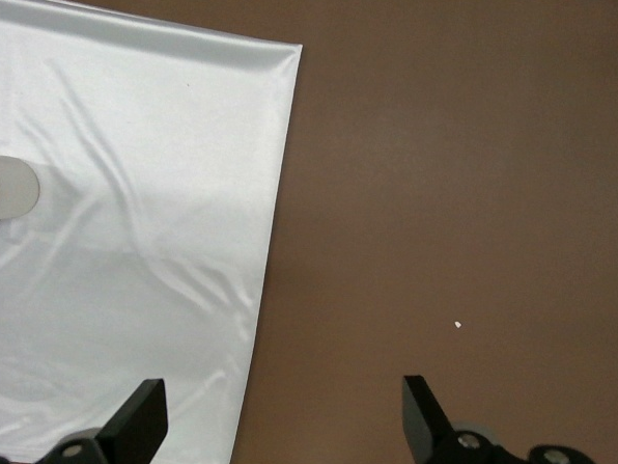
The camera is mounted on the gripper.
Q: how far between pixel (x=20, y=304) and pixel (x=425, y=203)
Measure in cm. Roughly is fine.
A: approximately 63cm
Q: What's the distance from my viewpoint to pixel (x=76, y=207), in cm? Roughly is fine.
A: approximately 59cm
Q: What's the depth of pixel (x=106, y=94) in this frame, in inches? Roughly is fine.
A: approximately 22in
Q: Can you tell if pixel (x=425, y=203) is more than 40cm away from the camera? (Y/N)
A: Y
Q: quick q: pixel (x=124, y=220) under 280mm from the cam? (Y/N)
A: N
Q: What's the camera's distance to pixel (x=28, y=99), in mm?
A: approximately 571mm
